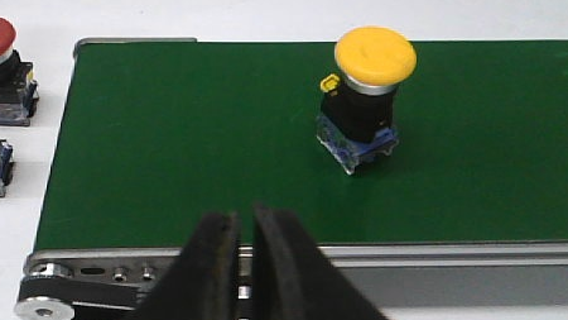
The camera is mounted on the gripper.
I need to move sideways to line up with the green conveyor belt, and the move is 161 mm to the right.
In the left-right direction, the yellow button at pixel (375, 55) is displaced from the claw by 68 mm to the right.
The approach depth from the fingertips to the green conveyor belt is about 225 mm.
